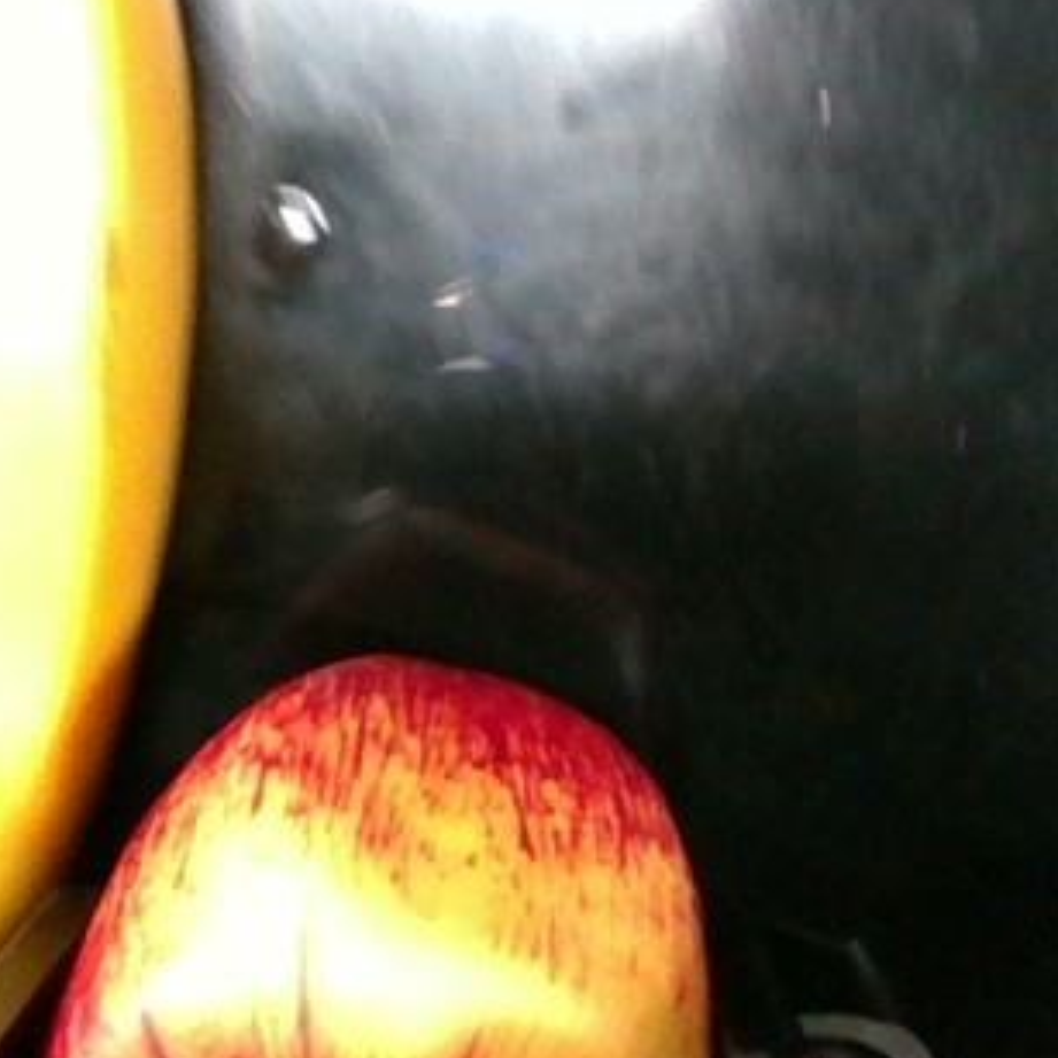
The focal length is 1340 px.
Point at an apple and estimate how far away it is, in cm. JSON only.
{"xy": [373, 973], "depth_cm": 10.8}
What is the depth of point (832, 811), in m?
0.180
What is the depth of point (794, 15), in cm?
16.1
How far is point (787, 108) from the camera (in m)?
0.163
